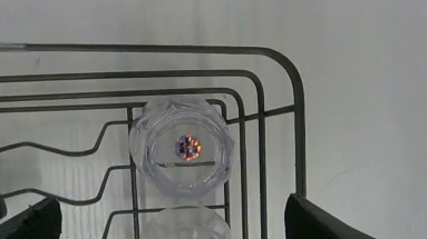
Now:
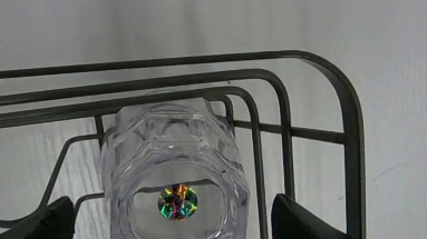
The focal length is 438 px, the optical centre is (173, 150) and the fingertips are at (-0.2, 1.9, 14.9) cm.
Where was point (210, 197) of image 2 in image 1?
[208, 145]
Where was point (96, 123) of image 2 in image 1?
[127, 113]
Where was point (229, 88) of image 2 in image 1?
[224, 89]
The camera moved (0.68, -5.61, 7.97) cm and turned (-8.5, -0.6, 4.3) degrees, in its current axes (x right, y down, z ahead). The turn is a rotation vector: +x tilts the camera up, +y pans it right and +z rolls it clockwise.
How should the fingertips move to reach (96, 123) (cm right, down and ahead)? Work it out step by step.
Match in image 1: (127, 113)
Lens distortion: small
Without the rotation = (127, 113) rotated by (8.5, 0.6, -4.3) degrees = (125, 50)
Disparity in y = 50 - 123 = -73 px
Pixels from centre = 50 - 150 = -100 px
Depth = (focal length · move down - pixels from centre · move ahead) / disparity = (438 · (-5.61) - (-100) · 7.97) / (-73) = (-2457.18 - (-797)) / (-73) = -1660.18 / (-73) = 22.7 cm
Right of the camera = (x - centre x) · depth / focal length = (96 - 173) · 22.7 / 438 = -4.0 cm
Down from the camera = (y - centre y) · depth / focal length = (123 - 150) · 22.7 / 438 = -1.4 cm
Offset = (right, down, depth) - fingertips = (-4.0, -1.4, 22.7) - (-0.2, 1.9, 14.9) = (-3.8, -3.3, 7.8) cm
Between the fingers? no
